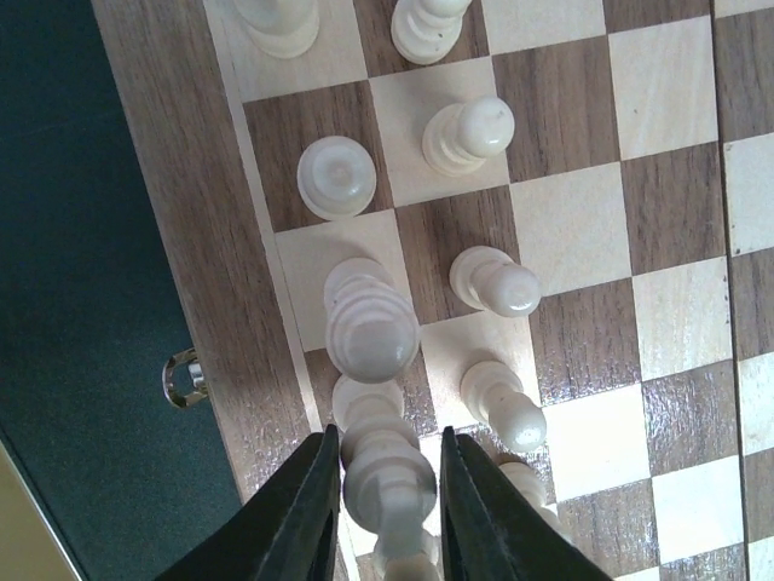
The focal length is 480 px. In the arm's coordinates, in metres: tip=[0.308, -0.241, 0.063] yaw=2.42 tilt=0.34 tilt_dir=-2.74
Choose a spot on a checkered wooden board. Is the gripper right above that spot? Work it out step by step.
Checkered wooden board: pixel (643, 356)
Going straight down, the gripper lands at: (392, 457)
Offset right in the image ~ 0.076 m
Offset up in the image ~ 0.011 m
Image right, in the arm's axes = (cos(yaw), sin(yaw)) = (cos(2.42), sin(2.42)) = (-0.751, 0.661)
Image up, in the arm's axes = (-sin(yaw), cos(yaw)) = (-0.661, -0.751)
Move = offset right * image right + offset up * image up = 0.076 * (-0.751, 0.661) + 0.011 * (-0.661, -0.751) = (-0.064, 0.042) m
Target = tip + move = (0.308, -0.241) + (-0.064, 0.042) = (0.244, -0.199) m
Length of the move = sqrt((-0.064)**2 + 0.042**2) = 0.077 m
Lined up (within 0.02 m)? 0.077 >= 0.02, so no
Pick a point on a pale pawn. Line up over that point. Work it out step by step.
Pale pawn: pixel (466, 133)
Going straight down, the gripper lands at: (392, 457)
Offset right in the image ~ 0.015 m
Offset up in the image ~ 0.064 m
Image right, in the arm's axes = (cos(yaw), sin(yaw)) = (cos(2.42), sin(2.42)) = (-0.751, 0.661)
Image up, in the arm's axes = (-sin(yaw), cos(yaw)) = (-0.661, -0.751)
Move = offset right * image right + offset up * image up = 0.015 * (-0.751, 0.661) + 0.064 * (-0.661, -0.751) = (-0.054, -0.038) m
Target = tip + move = (0.308, -0.241) + (-0.054, -0.038) = (0.254, -0.279) m
Length of the move = sqrt((-0.054)**2 + (-0.038)**2) = 0.066 m
Lined up already (within 0.02 m)? 0.066 >= 0.02, so no
